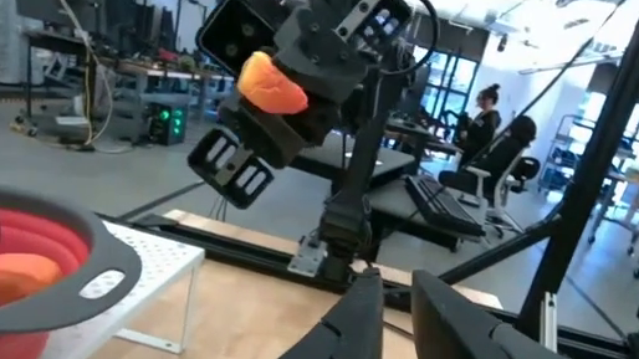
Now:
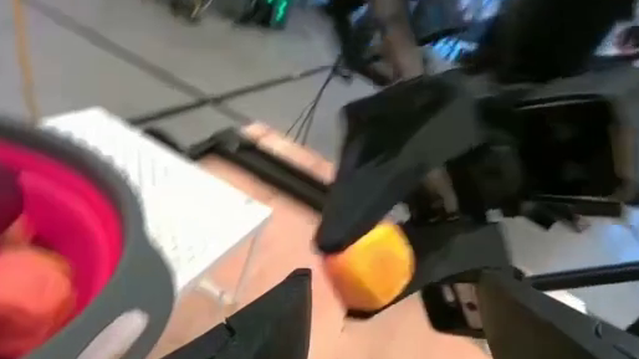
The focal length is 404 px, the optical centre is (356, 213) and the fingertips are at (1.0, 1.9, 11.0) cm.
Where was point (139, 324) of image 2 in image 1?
[118, 278]
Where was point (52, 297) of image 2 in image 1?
[50, 271]
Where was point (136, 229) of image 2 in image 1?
[101, 234]
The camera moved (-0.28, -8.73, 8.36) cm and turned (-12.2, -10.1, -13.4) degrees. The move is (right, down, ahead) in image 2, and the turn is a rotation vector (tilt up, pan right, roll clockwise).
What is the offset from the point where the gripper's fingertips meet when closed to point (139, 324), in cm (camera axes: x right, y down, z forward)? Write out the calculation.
In image 1: (118, 278)
Lens distortion: small
With the camera's turn undone = (118, 278) rotated by (12.2, 10.1, 13.4) degrees = (207, 146)
Parallax in y = 146 − 324 = -178 px
Pixels from centre = 146 − 213 = -67 px
Depth = (focal length × move down − pixels from centre × move ahead) ÷ parallax = (404 × (-8.73) − (-67) × 8.36) ÷ (-178) = (-3526.92 − (-560.12)) ÷ (-178) = -2966.8 ÷ (-178) = 16.7 cm
Right of the camera = (x − centre x) × depth ÷ focal length = (139 − 356) × 16.7 ÷ 404 = -9.0 cm
Down from the camera = (y − centre y) × depth ÷ focal length = (324 − 213) × 16.7 ÷ 404 = 4.6 cm
From the fingertips = (right, down, depth) − fingertips = (-9.0, 4.6, 16.7) − (1.0, 1.9, 11.0) = (-10.0, 2.7, 5.7) cm
Is that point where the fingertips would close? no
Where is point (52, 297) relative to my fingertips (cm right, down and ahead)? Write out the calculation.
In image 1: (50, 271)
Lens distortion: small
With the camera's turn undone = (50, 271) rotated by (12.2, 10.1, 13.4) degrees = (152, 126)
Parallax in y = 126 − 297 = -171 px
Pixels from centre = 126 − 213 = -87 px
Depth = (focal length × move down − pixels from centre × move ahead) ÷ parallax = (404 × (-8.73) − (-87) × 8.36) ÷ (-171) = (-3526.92 − (-727.32)) ÷ (-171) = -2799.6 ÷ (-171) = 16.4 cm
Right of the camera ≈ -12.5 cm
Down from the camera ≈ 3.4 cm
From the fingertips = (right, down, depth) − fingertips = (-12.5, 3.4, 16.4) − (1.0, 1.9, 11.0) = (-13.5, 1.5, 5.4) cm
Is that point where the fingertips would close? no
